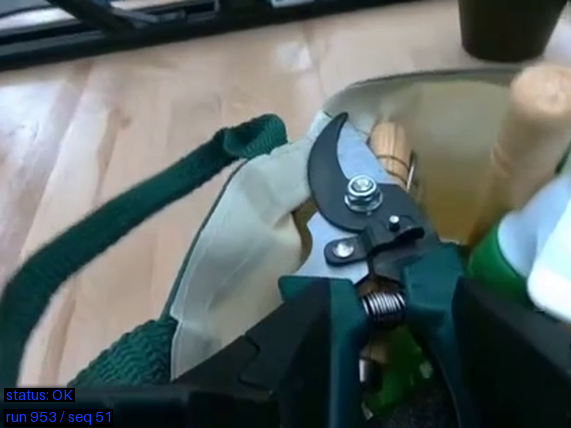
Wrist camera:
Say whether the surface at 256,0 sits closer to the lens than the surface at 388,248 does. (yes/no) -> No.
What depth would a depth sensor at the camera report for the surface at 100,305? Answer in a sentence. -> That's 24.6 centimeters.
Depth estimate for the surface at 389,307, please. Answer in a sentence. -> The camera is 9.9 centimeters from the surface at 389,307.
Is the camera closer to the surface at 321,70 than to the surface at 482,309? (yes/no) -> No.
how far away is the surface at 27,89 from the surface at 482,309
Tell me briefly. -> Close to 40.3 centimeters.
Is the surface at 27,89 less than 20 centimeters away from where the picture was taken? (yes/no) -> No.
